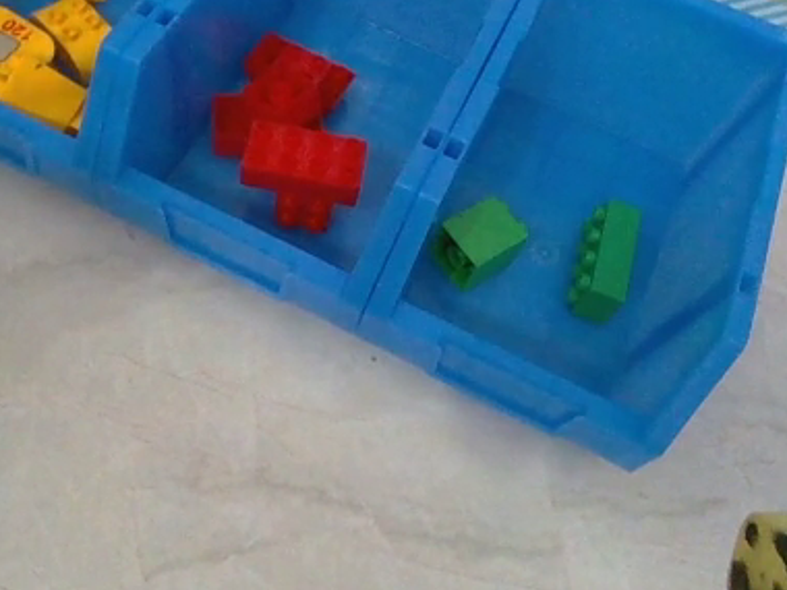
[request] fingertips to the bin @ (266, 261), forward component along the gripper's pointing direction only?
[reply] The bin @ (266, 261) is 29.4 centimetres ahead.
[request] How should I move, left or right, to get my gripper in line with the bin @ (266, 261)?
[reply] Looks like left.
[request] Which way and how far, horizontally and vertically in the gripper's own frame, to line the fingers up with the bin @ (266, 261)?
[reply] Move 2.9 centimetres to the left and 11.1 centimetres down.
